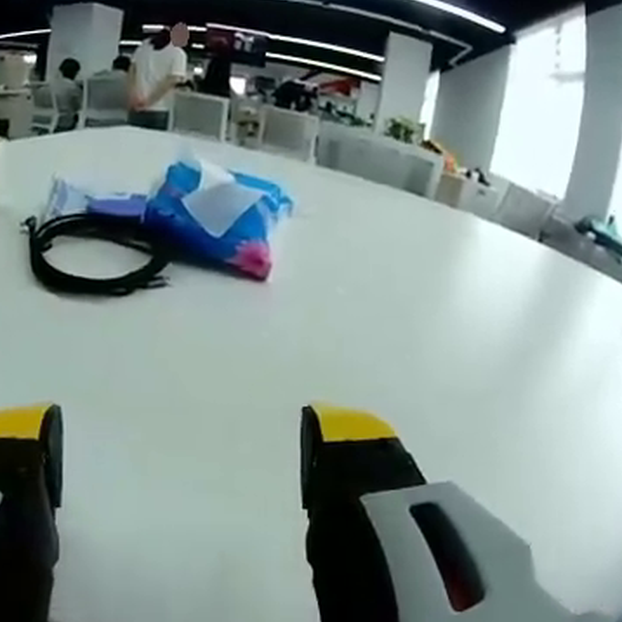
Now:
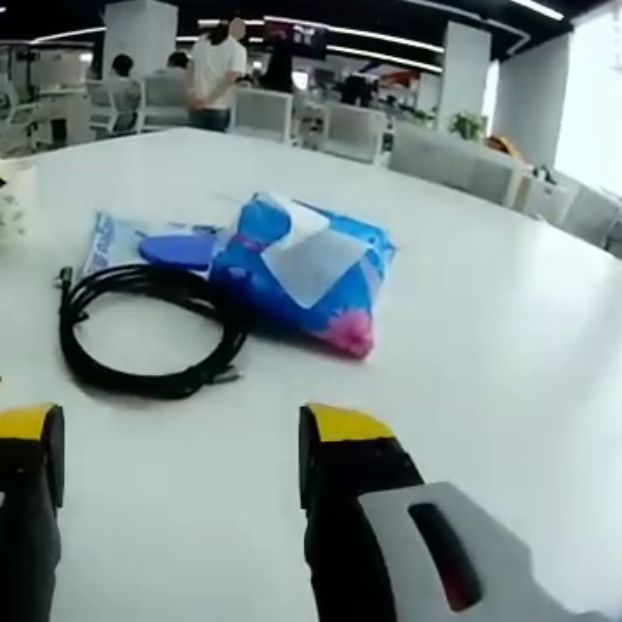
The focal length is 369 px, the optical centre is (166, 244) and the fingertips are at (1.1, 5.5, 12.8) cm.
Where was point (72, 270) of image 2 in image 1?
[35, 218]
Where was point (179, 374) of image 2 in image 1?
[119, 278]
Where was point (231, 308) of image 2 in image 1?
[161, 244]
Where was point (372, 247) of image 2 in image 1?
[269, 195]
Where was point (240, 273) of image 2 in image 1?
[166, 214]
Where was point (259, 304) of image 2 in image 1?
[181, 237]
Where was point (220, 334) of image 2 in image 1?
[150, 258]
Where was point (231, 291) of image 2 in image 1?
[160, 229]
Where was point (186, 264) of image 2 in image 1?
[125, 216]
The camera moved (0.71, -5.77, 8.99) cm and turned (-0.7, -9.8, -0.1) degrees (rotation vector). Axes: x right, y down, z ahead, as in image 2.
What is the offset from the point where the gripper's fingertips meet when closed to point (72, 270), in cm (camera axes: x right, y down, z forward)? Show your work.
In image 1: (35, 218)
Lens distortion: small
Without the rotation = (35, 218) rotated by (0.7, 9.8, 0.1) degrees = (103, 215)
Shift in y = 215 - 270 = -55 px
Pixels from centre = 215 - 244 = -29 px
Depth = (focal length · move down - pixels from centre · move ahead) / shift = (369 · (-5.77) - (-29) · 8.99) / (-55) = (-2129.13 - (-260.71)) / (-55) = -1868.42 / (-55) = 34.0 cm
Right of the camera ≈ -8.9 cm
Down from the camera ≈ 2.4 cm
Offset = (right, down, depth) - fingertips = (-8.9, 2.4, 34.0) - (1.1, 5.5, 12.8) = (-10.0, -3.1, 21.2) cm
Would the fingertips close on that exact spot? no
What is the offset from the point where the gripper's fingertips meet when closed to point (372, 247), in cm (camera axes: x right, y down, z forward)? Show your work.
In image 1: (269, 195)
Lens distortion: noticeable, but triangulation still works here
Without the rotation = (269, 195) rotated by (0.7, 9.8, 0.1) degrees = (342, 187)
Shift in y = 187 - 247 = -60 px
Pixels from centre = 187 - 244 = -57 px
Depth = (focal length · move down - pixels from centre · move ahead) / shift = (369 · (-5.77) - (-57) · 8.99) / (-60) = (-2129.13 - (-512.43)) / (-60) = -1616.7 / (-60) = 26.9 cm
Right of the camera ≈ 16.9 cm
Down from the camera ≈ 0.2 cm
Offset = (right, down, depth) - fingertips = (16.9, 0.2, 26.9) - (1.1, 5.5, 12.8) = (15.8, -5.3, 14.1) cm
Would the fingertips close on that exact spot? no
